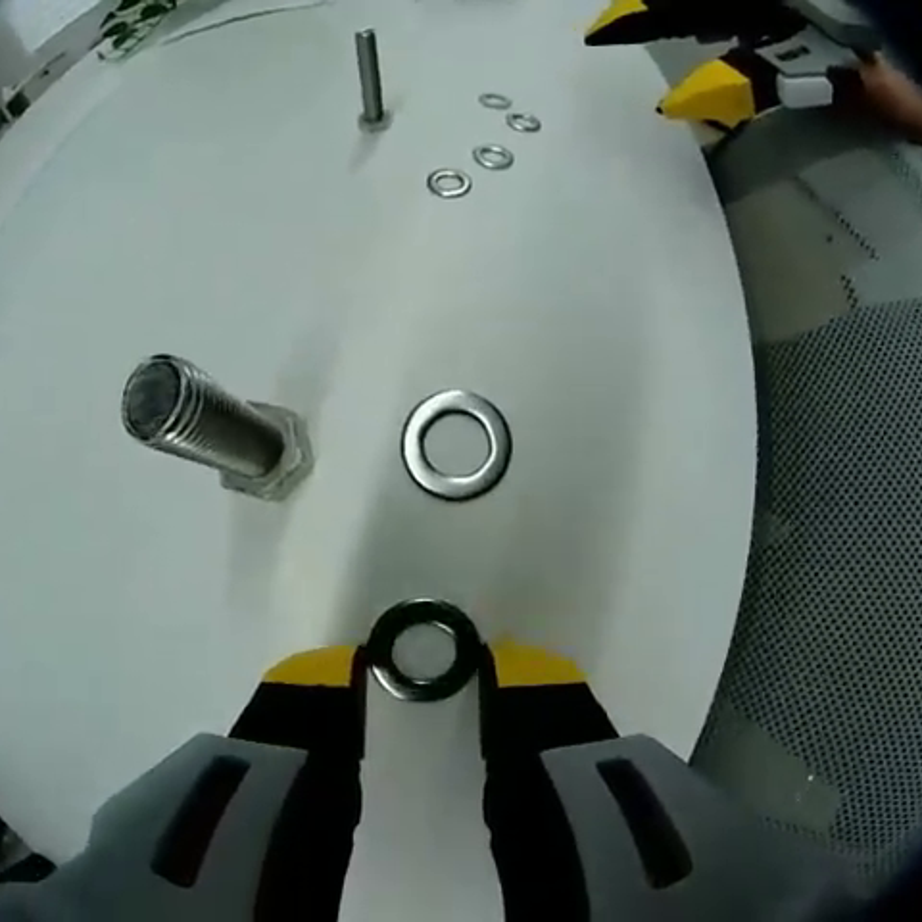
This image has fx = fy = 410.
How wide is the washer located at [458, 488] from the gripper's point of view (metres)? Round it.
0.04m

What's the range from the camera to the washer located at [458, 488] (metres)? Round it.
0.13m

